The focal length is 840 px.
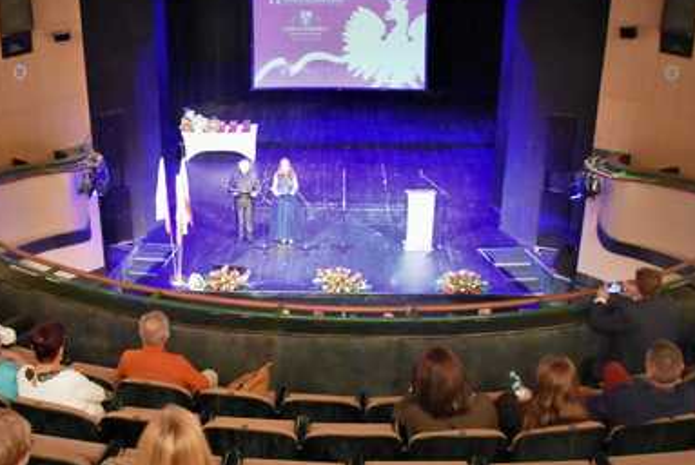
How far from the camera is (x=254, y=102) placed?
14676mm

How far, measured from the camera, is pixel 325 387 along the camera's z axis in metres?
4.69

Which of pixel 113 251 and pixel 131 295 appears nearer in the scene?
pixel 131 295

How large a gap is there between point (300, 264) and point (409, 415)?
6.29 metres

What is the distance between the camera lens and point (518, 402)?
12.5 feet

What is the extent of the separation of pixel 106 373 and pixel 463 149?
11.3 meters

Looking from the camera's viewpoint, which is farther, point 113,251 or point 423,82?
point 423,82

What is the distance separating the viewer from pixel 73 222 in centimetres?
936

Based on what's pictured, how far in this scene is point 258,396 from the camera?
149 inches

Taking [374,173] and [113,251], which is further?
[374,173]

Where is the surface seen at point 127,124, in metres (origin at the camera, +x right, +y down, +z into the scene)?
(-2.83, -1.39, 10.67)

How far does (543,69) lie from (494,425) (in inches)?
310

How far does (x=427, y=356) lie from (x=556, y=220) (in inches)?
303

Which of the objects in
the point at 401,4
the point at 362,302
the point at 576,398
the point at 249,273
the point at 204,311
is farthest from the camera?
the point at 401,4

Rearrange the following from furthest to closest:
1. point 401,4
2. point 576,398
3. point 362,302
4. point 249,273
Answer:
point 401,4 → point 249,273 → point 362,302 → point 576,398

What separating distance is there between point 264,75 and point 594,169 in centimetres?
619

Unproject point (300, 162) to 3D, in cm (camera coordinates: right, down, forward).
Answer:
(-79, -115, 1387)

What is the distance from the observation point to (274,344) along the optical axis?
181 inches

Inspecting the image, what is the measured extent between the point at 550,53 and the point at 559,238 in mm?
2256

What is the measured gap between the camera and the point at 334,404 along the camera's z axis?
3.95m

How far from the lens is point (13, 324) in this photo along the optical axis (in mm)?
4941

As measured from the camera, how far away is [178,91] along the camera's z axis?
14.7 metres

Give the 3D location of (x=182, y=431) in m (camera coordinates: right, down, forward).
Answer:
(-0.42, 0.50, 2.09)
